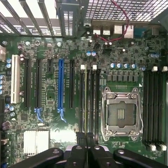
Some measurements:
Input: Range to the CPU socket seen at <120, 114>? No need to be exact. Reply in plain English.
Output: Somewhere near 27 cm.
Input: Which is nearest the camera out of pixel <14, 111> and pixel <152, 7>? Reply in plain English.
Output: Pixel <152, 7> sits closer.
Input: What's the z-distance of pixel <41, 118> from the camera? No need to be exact. Reply in plain English.
Output: It's about 25 cm away.
Input: the depth at pixel <150, 37>? No need to be exact. Reply in plain English.
Output: Around 27 cm.
